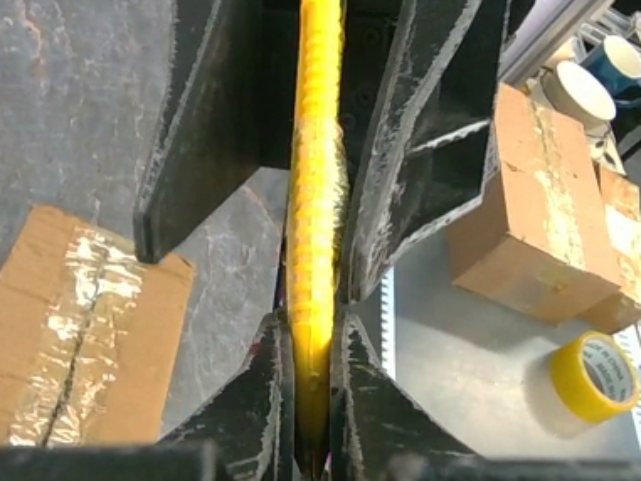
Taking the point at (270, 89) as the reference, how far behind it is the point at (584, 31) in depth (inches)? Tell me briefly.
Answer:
Something like 44.0 inches.
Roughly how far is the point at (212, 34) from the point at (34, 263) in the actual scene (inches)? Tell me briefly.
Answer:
Straight line: 10.8 inches.
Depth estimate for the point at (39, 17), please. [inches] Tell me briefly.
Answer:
Depth: 26.7 inches.
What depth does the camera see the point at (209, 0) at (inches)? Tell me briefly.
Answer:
Around 6.6 inches.
